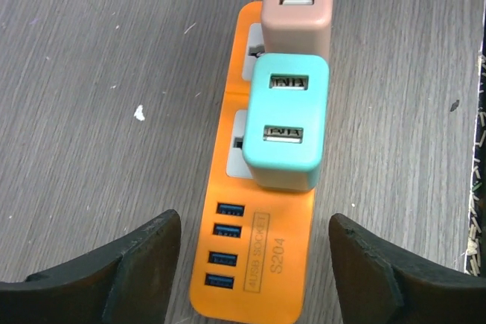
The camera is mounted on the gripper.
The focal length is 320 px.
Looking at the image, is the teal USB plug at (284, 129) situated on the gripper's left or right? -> right
